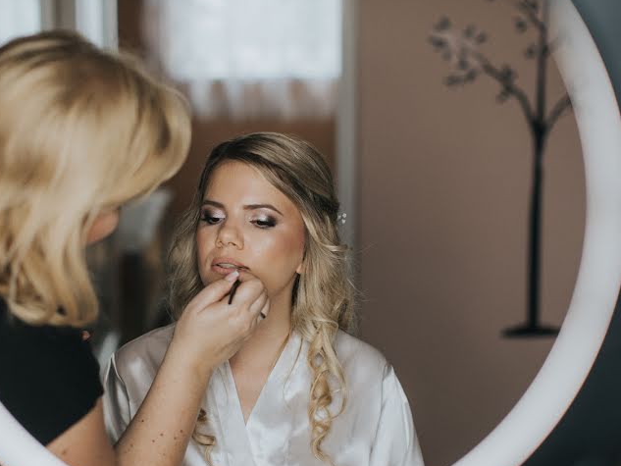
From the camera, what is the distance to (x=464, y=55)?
1693 mm

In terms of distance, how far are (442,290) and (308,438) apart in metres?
0.92

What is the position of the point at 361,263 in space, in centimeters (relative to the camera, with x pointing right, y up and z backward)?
(6, -3, -89)

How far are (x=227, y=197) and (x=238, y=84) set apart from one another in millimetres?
1789

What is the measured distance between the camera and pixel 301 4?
2.63 m

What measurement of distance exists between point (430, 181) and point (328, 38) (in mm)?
1161

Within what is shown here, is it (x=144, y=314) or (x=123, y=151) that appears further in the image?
(x=144, y=314)

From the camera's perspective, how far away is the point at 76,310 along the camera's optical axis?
61cm

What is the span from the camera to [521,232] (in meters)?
1.69

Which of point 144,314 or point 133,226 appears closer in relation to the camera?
point 133,226

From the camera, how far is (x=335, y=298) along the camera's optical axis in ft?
2.62

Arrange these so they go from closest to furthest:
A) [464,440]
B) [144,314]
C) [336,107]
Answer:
[464,440] < [144,314] < [336,107]

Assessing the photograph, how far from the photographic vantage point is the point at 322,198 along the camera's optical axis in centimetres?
75

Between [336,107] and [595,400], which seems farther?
[336,107]

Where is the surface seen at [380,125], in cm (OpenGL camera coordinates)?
(15, 23, -168)

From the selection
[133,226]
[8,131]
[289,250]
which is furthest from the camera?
[133,226]

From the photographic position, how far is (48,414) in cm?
61

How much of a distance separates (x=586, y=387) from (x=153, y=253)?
1.29 m

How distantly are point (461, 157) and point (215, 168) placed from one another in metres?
1.06

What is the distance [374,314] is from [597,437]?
39cm

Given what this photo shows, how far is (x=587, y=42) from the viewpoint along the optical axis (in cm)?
66

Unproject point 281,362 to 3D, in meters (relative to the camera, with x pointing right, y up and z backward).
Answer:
(-0.03, -0.13, -0.78)

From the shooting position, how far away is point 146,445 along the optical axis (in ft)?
2.10
